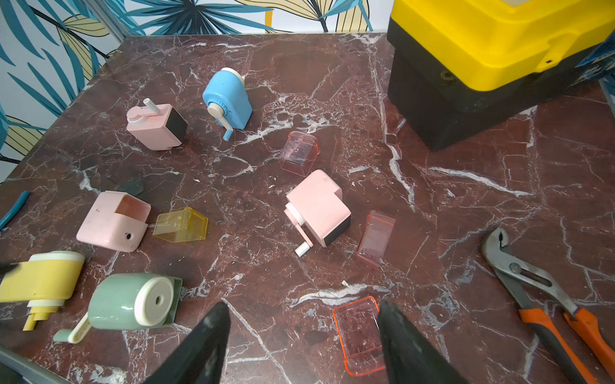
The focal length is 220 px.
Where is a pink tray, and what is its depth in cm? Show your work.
Pixel: (376, 238)
Edges: (366, 261), (383, 213)
Size in the image = sqrt((383 - 366)^2 + (261 - 213)^2) = 51 px
True size ≈ 5.7 cm
Depth = focal length * true size / size in the image = 220 * 5.7 / 51 = 24.6 cm
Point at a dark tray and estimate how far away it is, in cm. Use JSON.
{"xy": [429, 102], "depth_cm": 29.8}
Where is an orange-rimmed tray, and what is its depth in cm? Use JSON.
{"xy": [359, 335], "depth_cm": 25.9}
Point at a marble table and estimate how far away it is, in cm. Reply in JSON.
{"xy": [465, 198], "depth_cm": 30.7}
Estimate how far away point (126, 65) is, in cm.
60.1
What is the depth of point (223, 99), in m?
0.364
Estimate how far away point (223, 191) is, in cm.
37.6
